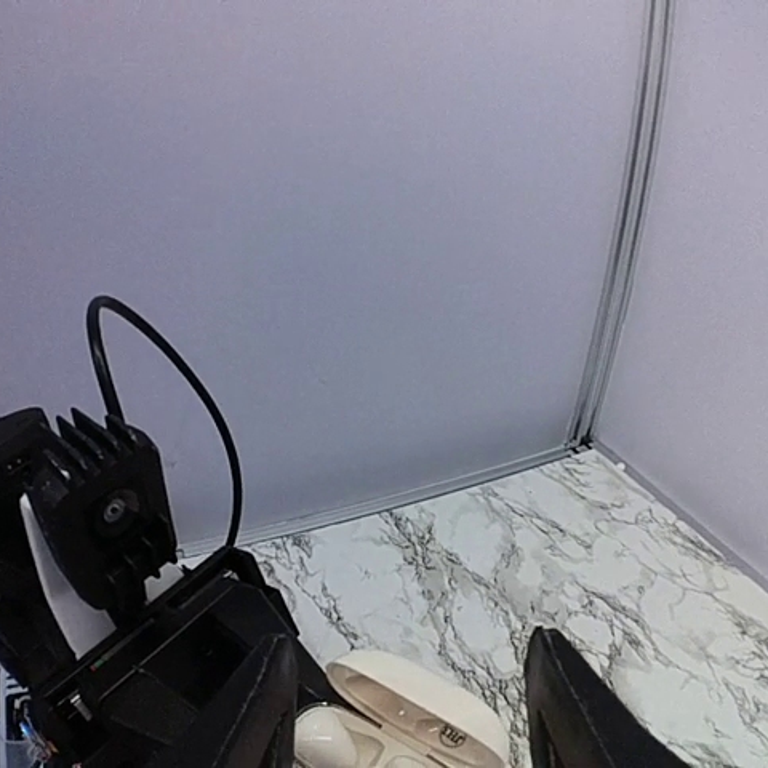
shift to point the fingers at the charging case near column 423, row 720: right: 0.3cm, then down: 4.6cm
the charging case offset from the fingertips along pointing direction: 1.2cm
